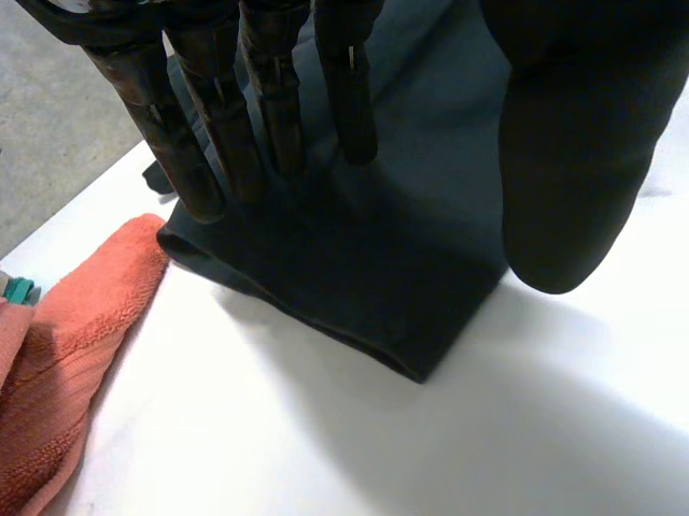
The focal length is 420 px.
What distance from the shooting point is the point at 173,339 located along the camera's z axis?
0.22 meters

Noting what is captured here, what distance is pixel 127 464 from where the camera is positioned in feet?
0.59

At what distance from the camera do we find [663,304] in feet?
0.47

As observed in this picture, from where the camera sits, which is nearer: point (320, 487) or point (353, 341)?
point (320, 487)

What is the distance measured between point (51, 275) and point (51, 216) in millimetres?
256

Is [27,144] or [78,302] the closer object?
[78,302]

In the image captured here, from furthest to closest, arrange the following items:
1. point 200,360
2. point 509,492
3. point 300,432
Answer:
point 200,360, point 300,432, point 509,492

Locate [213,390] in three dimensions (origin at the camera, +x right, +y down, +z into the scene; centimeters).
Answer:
(-5.9, 5.8, 18.9)

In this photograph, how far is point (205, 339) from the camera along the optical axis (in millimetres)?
214

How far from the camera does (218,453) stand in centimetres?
16.7

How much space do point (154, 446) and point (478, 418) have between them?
0.444 ft

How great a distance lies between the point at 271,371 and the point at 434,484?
3.23 inches

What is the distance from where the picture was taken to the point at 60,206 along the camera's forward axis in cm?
61.3

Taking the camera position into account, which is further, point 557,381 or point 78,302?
point 78,302

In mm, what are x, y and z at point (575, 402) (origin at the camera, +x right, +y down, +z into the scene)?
(73, 45, 134)

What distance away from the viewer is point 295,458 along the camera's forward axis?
0.506ft

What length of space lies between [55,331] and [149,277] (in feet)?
0.19

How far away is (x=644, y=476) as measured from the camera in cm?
11.7

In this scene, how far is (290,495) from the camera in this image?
14.6 centimetres

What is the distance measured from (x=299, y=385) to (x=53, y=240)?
1.572 feet

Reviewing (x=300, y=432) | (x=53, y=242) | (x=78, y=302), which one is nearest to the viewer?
(x=300, y=432)

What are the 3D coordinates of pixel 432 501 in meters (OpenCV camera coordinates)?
(0.027, 0.074, 0.130)

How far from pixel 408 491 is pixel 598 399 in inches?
2.63
